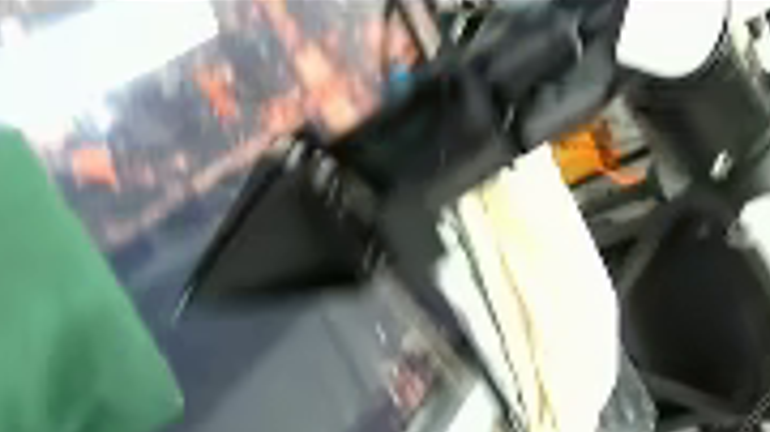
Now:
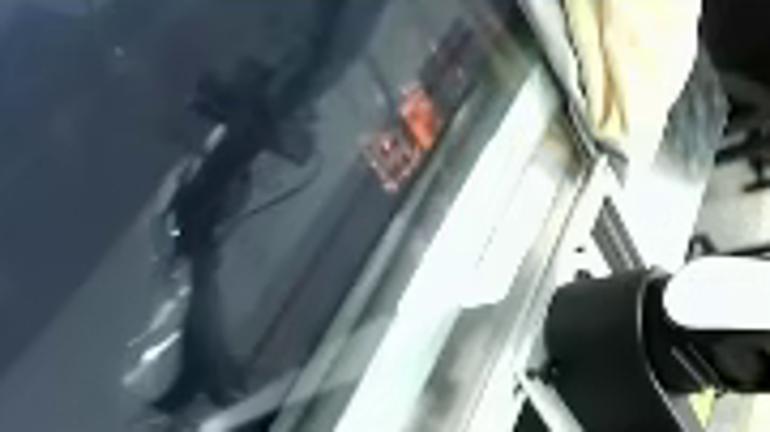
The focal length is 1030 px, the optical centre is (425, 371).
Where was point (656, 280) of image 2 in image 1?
out of view
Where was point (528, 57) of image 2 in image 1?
[472, 372]
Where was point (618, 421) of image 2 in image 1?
out of view
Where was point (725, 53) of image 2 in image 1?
[657, 363]
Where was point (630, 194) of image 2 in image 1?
out of view
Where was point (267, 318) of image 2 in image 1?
out of view
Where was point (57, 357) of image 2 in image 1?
out of view
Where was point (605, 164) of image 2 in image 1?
out of view
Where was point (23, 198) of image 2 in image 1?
out of view
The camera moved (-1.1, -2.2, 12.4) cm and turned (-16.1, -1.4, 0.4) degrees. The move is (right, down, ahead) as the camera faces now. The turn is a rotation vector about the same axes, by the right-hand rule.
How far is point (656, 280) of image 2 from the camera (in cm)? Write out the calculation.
Same point in image 1: out of view, so can't triangulate
Estimated depth ≈ 69.2 cm
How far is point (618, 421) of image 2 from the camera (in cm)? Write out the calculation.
Same point in image 1: out of view, so can't triangulate
Estimated depth ≈ 71.2 cm
